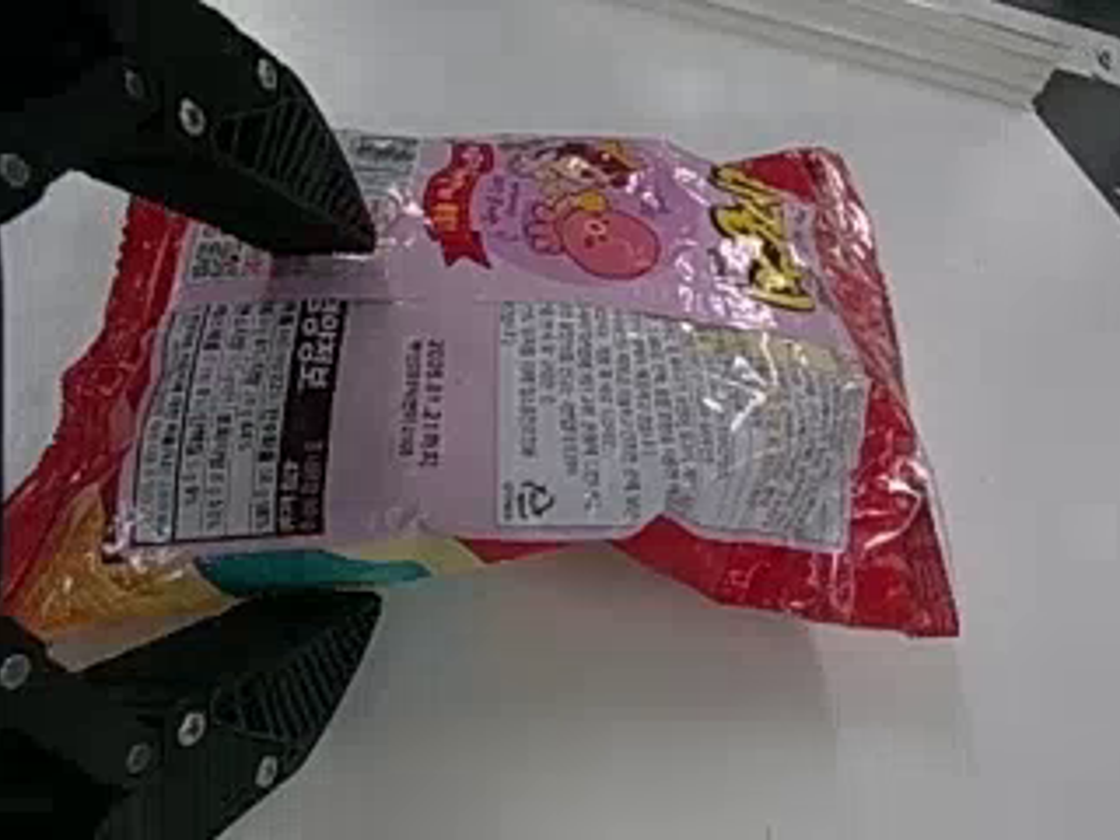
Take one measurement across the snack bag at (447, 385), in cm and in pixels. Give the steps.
Physical span ≈ 21.6 cm
Opposite edges: (64, 385), (901, 385)
Apparent span = 901 - 64 = 837 px
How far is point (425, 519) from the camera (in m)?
0.155
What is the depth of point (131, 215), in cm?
19.0
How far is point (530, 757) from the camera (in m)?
0.183
